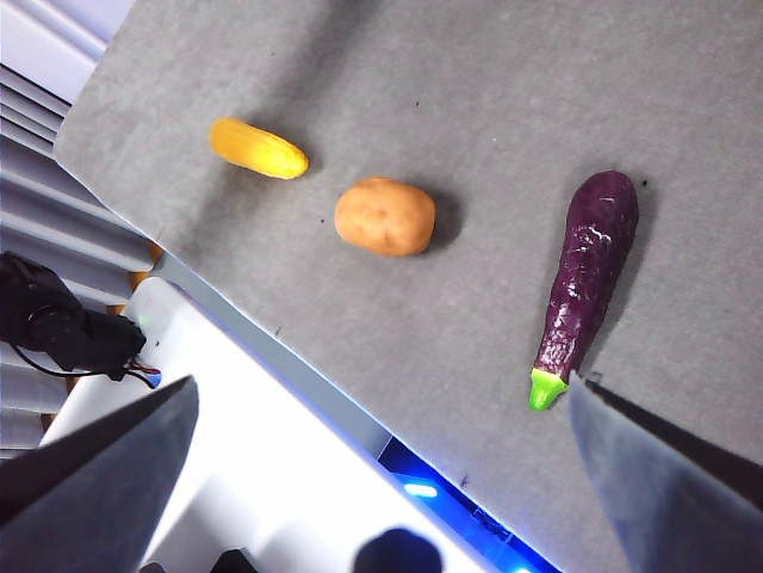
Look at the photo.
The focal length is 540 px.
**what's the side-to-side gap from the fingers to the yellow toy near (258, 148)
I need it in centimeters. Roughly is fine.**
Left by 13 centimeters.

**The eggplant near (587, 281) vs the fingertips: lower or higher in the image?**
Higher.

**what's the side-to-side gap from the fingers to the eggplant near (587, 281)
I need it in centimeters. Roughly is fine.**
Right by 13 centimeters.

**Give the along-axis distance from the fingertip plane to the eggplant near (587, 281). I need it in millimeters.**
About 211 millimeters.

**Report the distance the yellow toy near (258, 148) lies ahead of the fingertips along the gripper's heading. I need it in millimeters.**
About 426 millimeters.

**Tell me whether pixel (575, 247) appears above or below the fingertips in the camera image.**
Above.

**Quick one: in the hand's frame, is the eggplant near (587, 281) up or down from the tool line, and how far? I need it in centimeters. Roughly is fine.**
Down by 5 centimeters.

